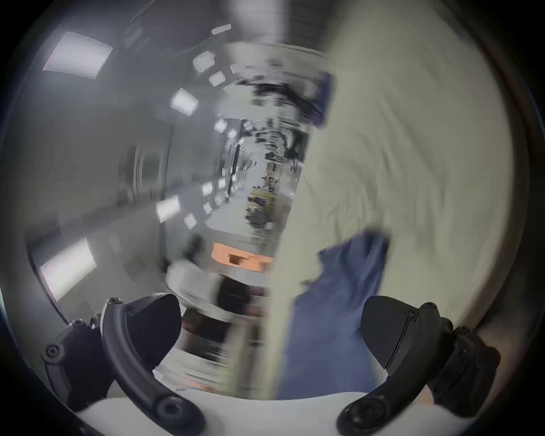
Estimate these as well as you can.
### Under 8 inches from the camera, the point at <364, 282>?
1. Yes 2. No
2. No

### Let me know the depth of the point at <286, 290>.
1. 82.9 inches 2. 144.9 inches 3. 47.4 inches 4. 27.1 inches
4. 27.1 inches

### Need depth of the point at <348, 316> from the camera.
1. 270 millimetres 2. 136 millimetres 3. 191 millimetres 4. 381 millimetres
1. 270 millimetres

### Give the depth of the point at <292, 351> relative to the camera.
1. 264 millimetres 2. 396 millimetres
2. 396 millimetres

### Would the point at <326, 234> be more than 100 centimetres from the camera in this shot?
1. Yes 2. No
2. No

